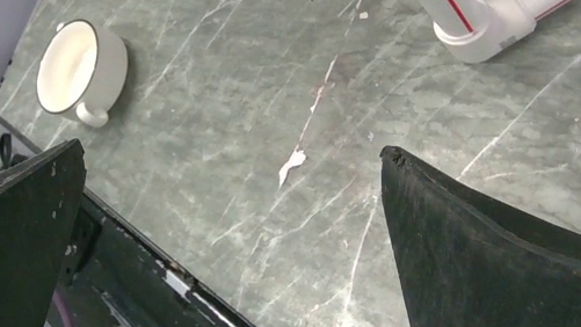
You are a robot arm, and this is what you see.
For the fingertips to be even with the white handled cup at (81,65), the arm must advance 0.291 m.
